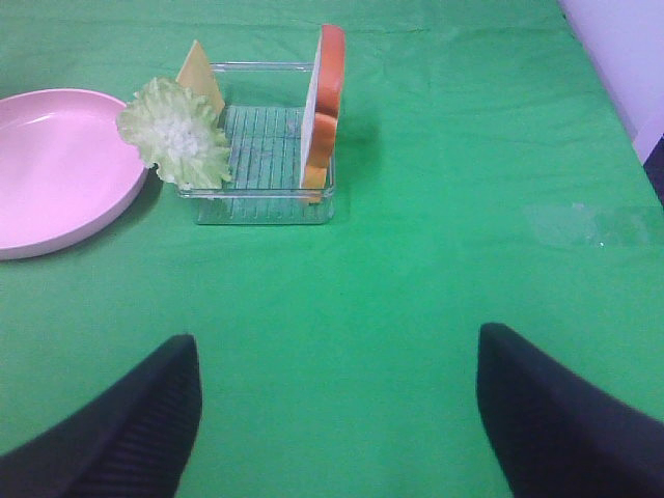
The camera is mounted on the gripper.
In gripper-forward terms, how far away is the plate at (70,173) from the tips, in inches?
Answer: Approximately 14.7 inches.
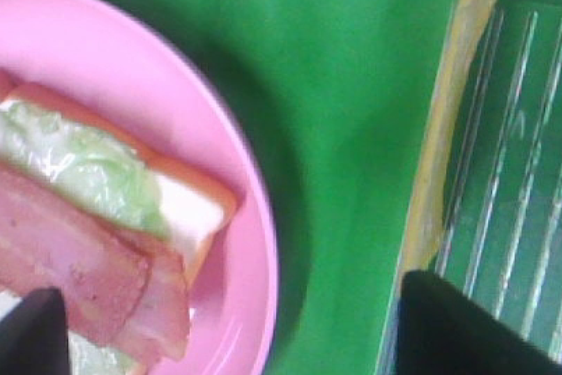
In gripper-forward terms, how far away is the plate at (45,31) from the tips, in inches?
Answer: Approximately 6.9 inches.
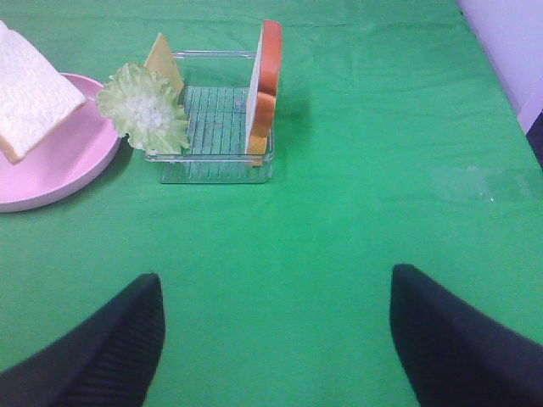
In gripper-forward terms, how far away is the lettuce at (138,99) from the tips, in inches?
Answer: Approximately 13.8 inches.
